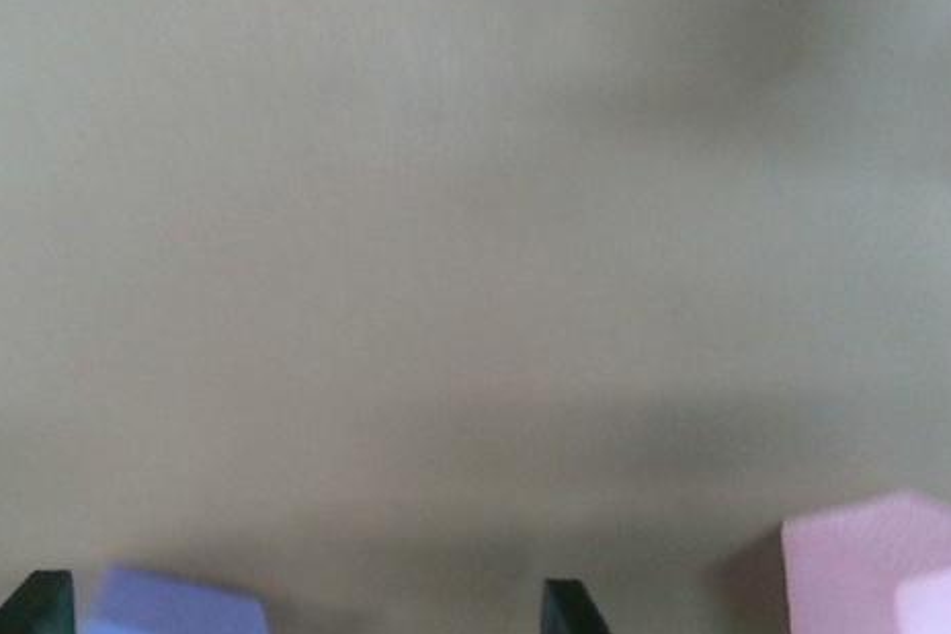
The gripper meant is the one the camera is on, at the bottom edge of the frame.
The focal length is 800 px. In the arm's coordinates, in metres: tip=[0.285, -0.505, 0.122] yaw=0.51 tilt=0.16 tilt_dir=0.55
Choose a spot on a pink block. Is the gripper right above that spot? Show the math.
Pink block: at (898, 614)
Where the gripper would land: (275, 460)
Error right in the picture ~ 0.209 m
Error up in the picture ~ -0.054 m
Picture right, in the arm's axes = (cos(yaw), sin(yaw)) = (cos(0.51), sin(0.51)) = (0.873, 0.488)
Picture up, in the arm's axes = (-sin(yaw), cos(yaw)) = (-0.488, 0.873)
Move = error right * picture right + error up * picture up = 0.209 * (0.873, 0.488) + (-0.054) * (-0.488, 0.873) = (0.209, 0.055) m
New position = tip + move = (0.285, -0.505) + (0.209, 0.055) = (0.494, -0.450) m
Distance to move = sqrt(0.209**2 + 0.055**2) = 0.216 m
Lined up (within 0.02 m)? 0.216 >= 0.02, so no
